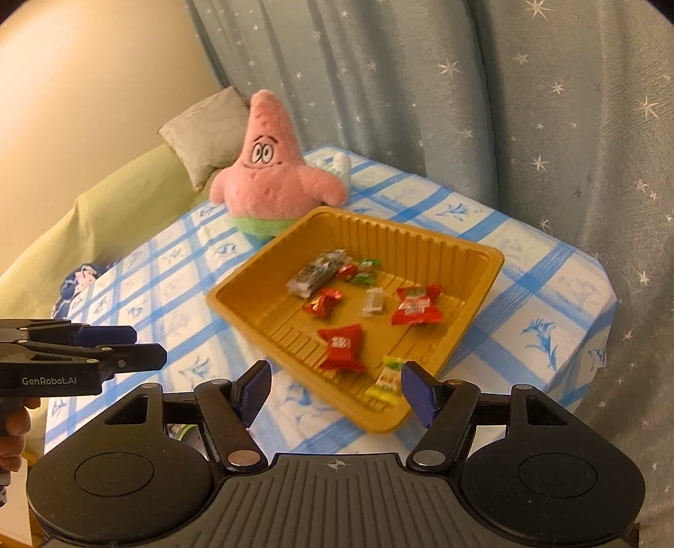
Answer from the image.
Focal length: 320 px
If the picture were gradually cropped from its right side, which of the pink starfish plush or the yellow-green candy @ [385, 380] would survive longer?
The pink starfish plush

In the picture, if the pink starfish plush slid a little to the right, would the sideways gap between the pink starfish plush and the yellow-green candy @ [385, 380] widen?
No

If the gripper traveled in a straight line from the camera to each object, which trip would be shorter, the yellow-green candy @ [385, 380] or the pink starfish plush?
The yellow-green candy

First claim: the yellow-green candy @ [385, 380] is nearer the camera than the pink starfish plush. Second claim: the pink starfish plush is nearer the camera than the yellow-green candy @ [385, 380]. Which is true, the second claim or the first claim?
The first claim

